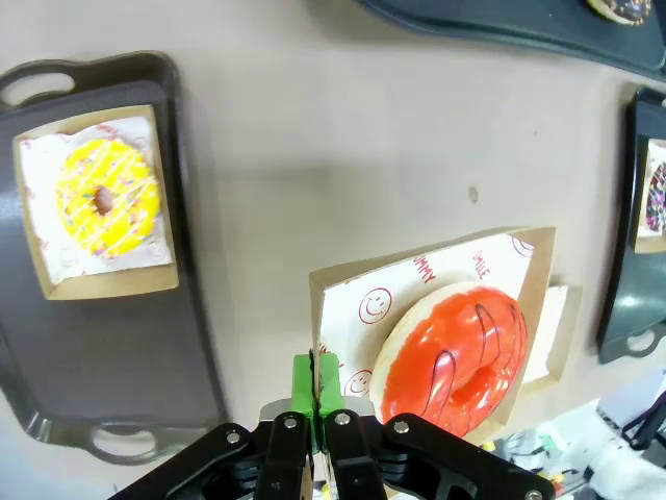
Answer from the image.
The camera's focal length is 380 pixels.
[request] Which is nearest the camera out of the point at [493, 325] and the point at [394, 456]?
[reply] I'd say the point at [394, 456].
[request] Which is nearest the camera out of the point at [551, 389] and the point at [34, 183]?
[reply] I'd say the point at [34, 183].
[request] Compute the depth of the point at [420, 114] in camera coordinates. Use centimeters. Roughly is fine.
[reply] The camera is 31 cm from the point at [420, 114].
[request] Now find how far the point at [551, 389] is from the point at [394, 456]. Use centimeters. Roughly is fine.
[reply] approx 50 cm
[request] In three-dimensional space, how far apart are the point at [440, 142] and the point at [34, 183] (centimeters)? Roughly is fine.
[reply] It comes to 36 cm.
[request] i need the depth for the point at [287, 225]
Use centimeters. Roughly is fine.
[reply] Somewhere near 32 cm.
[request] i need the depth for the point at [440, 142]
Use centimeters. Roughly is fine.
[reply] Looks like 32 cm.
